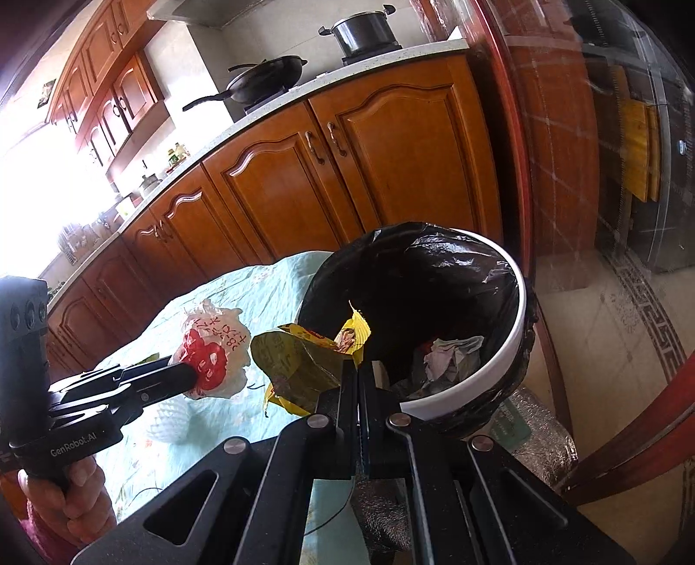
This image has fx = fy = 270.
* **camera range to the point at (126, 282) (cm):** 113.4
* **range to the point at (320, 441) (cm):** 7.0
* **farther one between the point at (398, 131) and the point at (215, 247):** point at (215, 247)
